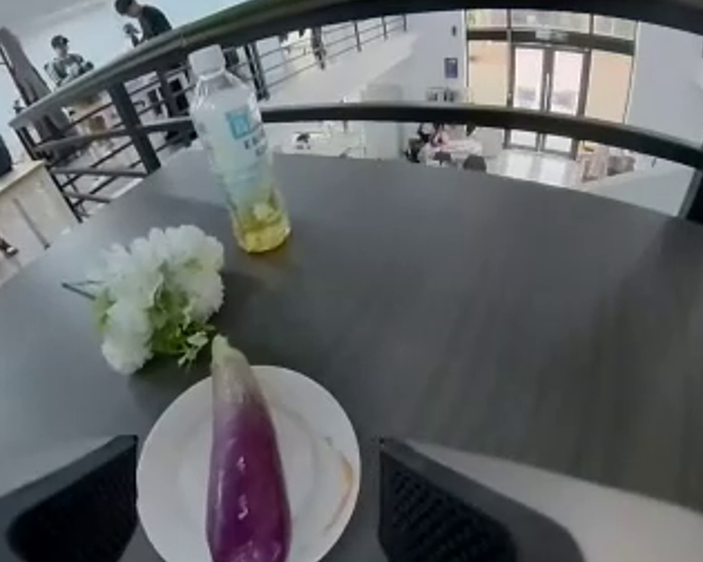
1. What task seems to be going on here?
Picking up or placing an eggplant on a plate
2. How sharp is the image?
Somewhat soft and blurry
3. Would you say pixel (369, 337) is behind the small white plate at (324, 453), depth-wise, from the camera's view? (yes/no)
Yes
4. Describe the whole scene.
A dark tabletop holds a plate with a purple eggplant, a bunch of white artificial-looking flowers and a clear plastic bottle with some yellowish liquid in it. Two dark gripper fingers reach in from the bottom edge. Behind the table is a dark railing, with people and glass doors visible in a bright building beyond.
